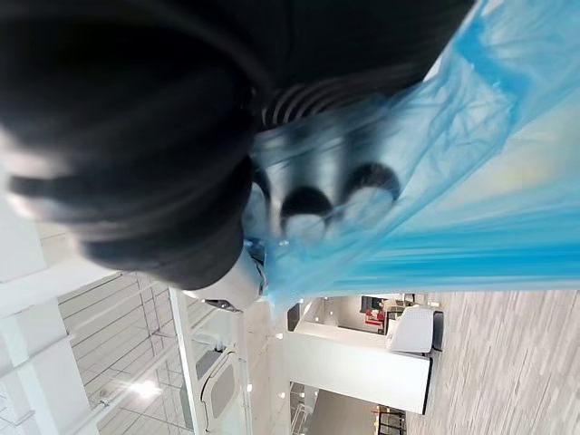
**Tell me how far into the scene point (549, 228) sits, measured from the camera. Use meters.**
Approx. 0.123 meters

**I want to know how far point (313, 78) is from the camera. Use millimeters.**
Approx. 58 millimeters

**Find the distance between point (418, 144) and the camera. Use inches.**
Approx. 4.0 inches

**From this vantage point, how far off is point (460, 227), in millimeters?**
Approx. 124 millimeters

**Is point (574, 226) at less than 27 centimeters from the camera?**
Yes

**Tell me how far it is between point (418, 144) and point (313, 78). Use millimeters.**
Approx. 61 millimeters

